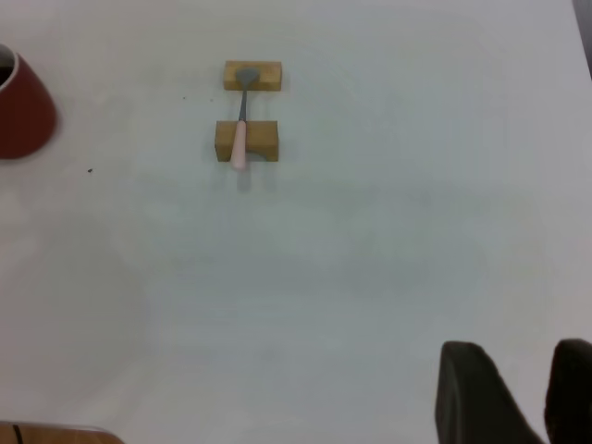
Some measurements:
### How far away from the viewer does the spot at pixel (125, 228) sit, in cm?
52.9 cm.

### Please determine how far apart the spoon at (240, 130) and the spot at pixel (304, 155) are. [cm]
7.1 cm.

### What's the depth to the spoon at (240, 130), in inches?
21.6 in.

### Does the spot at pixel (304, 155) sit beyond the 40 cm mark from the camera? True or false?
True.

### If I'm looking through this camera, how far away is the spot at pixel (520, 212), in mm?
547 mm.

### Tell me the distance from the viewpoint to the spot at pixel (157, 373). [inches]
18.3 in.

